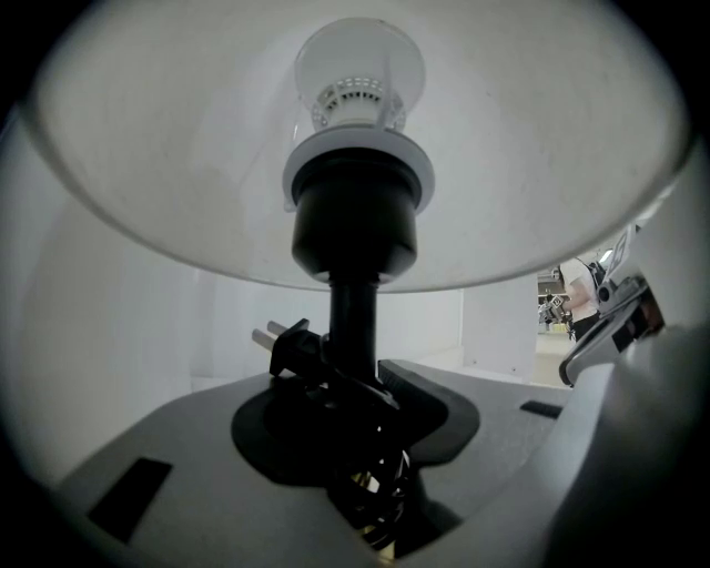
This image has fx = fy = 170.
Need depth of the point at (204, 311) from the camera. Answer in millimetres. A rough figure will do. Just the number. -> 187
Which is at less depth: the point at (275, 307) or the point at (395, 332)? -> point at (275, 307)
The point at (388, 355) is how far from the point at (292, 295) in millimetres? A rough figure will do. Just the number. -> 232
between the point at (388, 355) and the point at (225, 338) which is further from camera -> point at (388, 355)
